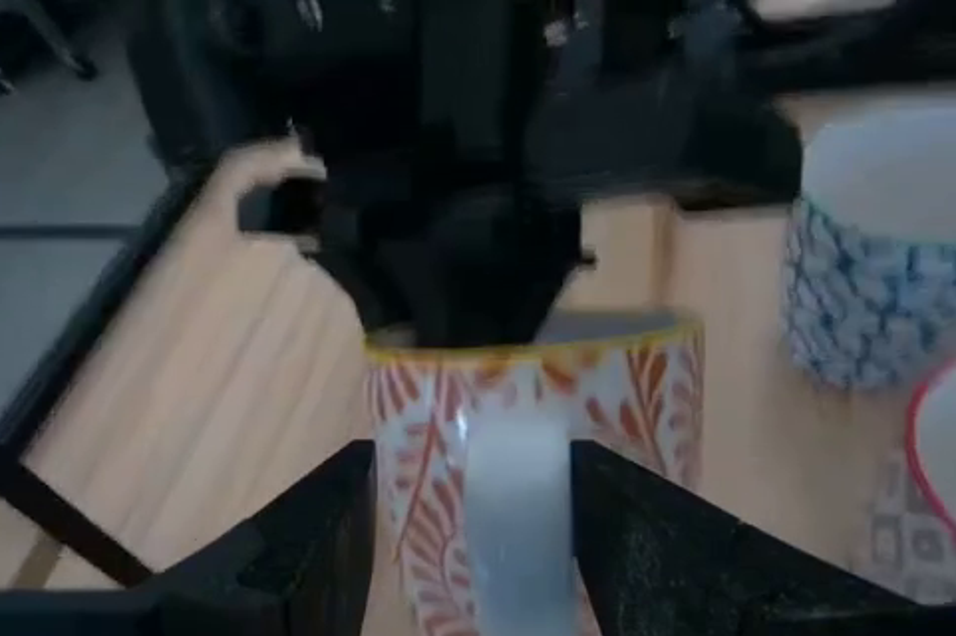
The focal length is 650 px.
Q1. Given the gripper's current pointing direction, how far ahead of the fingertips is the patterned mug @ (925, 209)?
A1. 170 mm

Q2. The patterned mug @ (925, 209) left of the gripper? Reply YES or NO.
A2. NO

